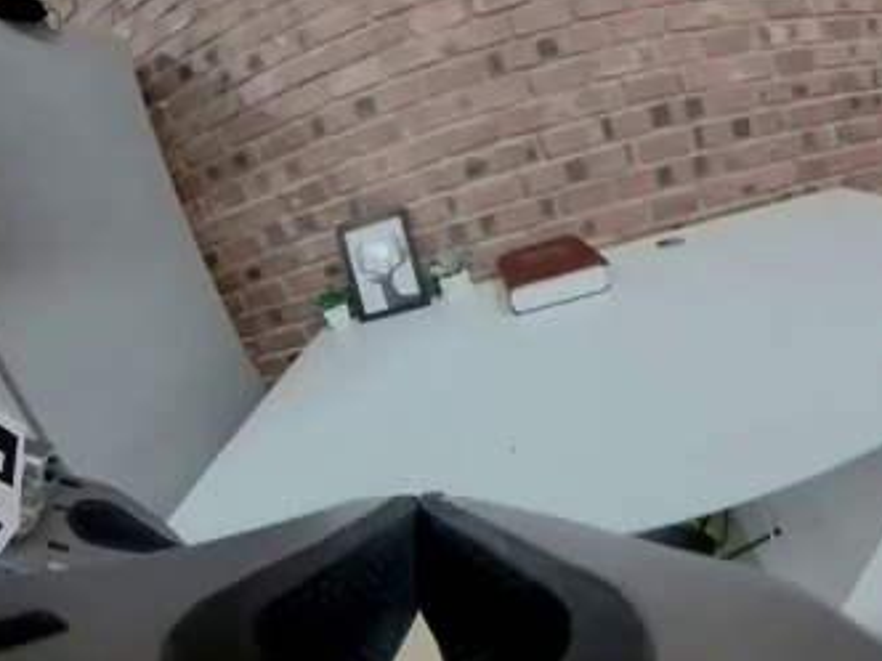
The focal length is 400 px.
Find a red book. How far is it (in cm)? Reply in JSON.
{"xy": [559, 269], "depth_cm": 61.5}
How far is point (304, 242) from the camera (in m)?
0.843
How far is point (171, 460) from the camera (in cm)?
58.0
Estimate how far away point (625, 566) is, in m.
0.064
